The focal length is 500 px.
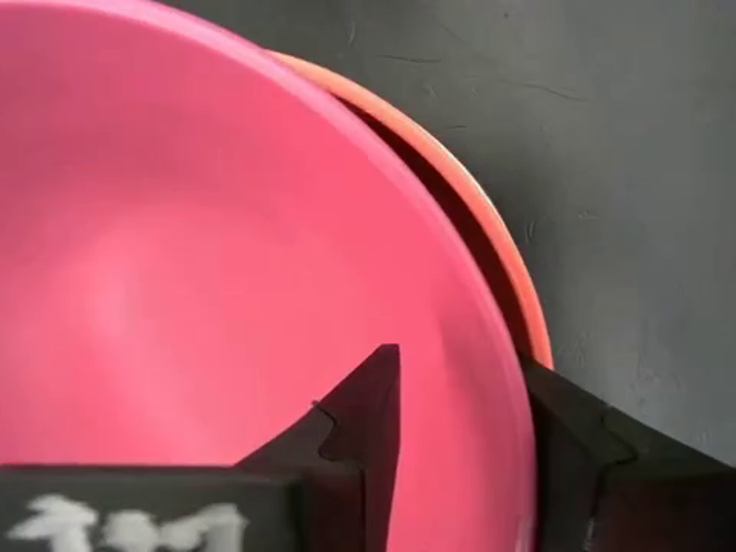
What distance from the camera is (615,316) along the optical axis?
262 millimetres

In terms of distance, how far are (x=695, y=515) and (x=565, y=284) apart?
0.240m

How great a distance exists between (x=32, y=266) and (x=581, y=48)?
0.251 metres

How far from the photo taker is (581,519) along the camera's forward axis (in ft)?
0.204

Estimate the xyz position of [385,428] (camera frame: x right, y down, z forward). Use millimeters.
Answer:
(3, 24, 80)

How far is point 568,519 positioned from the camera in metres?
0.066

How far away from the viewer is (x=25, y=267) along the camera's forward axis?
5.50 inches

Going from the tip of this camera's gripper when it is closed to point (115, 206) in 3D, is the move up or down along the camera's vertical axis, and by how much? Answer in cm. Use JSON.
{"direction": "up", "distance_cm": 3.8}

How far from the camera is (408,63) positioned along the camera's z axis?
0.913ft

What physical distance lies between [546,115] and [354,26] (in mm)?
119

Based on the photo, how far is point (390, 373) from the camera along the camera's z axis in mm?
89

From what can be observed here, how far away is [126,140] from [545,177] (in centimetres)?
21.0

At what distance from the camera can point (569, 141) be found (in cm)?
25.7

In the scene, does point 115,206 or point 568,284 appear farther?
point 568,284

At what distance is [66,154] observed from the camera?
0.125 meters

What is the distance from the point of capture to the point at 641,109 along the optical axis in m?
0.243

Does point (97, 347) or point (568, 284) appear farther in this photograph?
point (568, 284)

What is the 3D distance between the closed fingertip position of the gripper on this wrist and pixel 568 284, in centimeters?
18.5

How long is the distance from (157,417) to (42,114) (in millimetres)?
87

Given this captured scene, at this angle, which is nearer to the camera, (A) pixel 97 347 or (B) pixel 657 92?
(A) pixel 97 347

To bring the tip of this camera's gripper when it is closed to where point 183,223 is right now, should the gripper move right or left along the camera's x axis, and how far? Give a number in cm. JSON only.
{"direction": "left", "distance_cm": 6.7}

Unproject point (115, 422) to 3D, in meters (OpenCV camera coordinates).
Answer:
(-0.074, 0.043, 0.150)

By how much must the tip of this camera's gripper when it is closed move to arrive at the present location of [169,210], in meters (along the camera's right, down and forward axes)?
(-0.070, -0.037, 0.028)

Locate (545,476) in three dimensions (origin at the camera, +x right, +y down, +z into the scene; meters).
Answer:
(0.027, 0.031, 0.075)

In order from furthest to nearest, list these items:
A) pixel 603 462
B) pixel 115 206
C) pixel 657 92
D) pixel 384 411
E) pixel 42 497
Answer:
1. pixel 657 92
2. pixel 115 206
3. pixel 384 411
4. pixel 603 462
5. pixel 42 497

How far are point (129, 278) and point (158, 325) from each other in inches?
0.62

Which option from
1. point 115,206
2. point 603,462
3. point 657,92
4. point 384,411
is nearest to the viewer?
point 603,462
